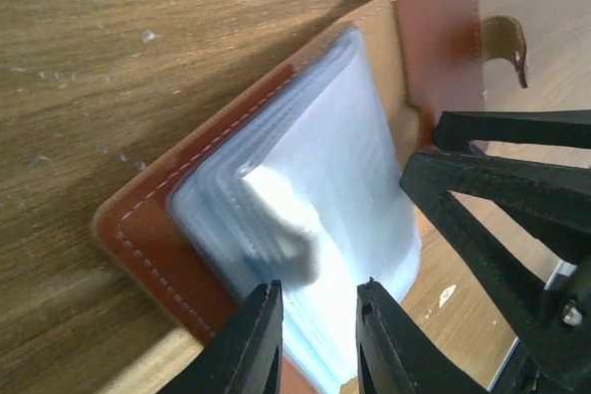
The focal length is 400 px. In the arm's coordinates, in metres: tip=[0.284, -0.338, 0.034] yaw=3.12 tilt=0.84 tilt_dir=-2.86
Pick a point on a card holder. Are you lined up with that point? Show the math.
Card holder: pixel (428, 43)
Spot straight below the gripper: (289, 291)
Offset right in the picture ~ 0.077 m
Offset up in the picture ~ 0.066 m
Picture right, in the arm's axes = (cos(yaw), sin(yaw)) = (cos(3.12), sin(3.12)) = (-1.000, 0.022)
Picture up, in the arm's axes = (-sin(yaw), cos(yaw)) = (-0.022, -1.000)
Move = offset right * picture right + offset up * picture up = 0.077 * (-1.000, 0.022) + 0.066 * (-0.022, -1.000) = (-0.078, -0.064) m
New position = tip + move = (0.284, -0.338) + (-0.078, -0.064) = (0.206, -0.402) m
Distance to move = sqrt((-0.078)**2 + (-0.064)**2) = 0.101 m
Lined up (within 0.02 m)? 0.101 >= 0.02, so no
